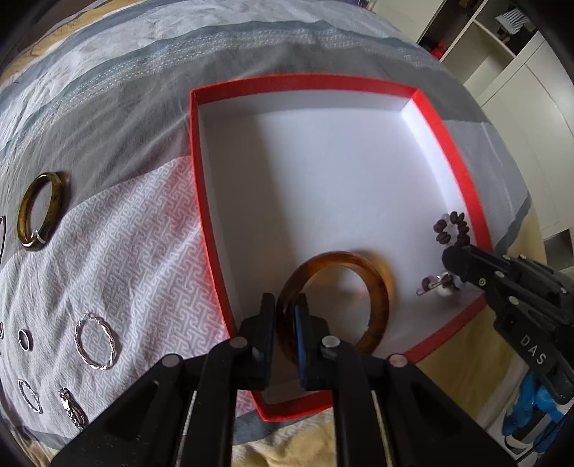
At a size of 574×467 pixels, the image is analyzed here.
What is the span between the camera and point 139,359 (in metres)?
0.102

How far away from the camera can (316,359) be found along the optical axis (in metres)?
0.071

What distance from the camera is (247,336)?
8.4cm

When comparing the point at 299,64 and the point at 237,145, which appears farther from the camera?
the point at 299,64

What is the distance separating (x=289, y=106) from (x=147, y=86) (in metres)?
0.154

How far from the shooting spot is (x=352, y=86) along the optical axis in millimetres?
142

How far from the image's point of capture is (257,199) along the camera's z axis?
141 mm

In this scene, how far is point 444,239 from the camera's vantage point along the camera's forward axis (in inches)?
5.14

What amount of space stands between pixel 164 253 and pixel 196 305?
0.124 feet

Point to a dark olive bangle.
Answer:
(39,212)

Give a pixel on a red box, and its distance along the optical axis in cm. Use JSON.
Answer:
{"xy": [195, 151], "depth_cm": 10.6}

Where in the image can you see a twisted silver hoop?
(95, 341)

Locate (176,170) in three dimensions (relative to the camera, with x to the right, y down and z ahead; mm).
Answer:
(-76, -50, 136)

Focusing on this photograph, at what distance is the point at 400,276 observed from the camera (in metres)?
0.147

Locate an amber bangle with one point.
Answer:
(373, 287)

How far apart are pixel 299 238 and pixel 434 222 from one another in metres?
0.127

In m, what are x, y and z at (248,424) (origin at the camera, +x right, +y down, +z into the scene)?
(-0.023, 0.116, 0.103)

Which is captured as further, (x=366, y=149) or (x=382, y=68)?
(x=382, y=68)

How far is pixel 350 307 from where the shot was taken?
135 millimetres

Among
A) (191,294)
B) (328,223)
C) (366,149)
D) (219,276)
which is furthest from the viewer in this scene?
(366,149)

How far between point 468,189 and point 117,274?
0.909ft

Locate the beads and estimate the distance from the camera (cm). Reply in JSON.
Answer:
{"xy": [452, 230], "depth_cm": 13.1}
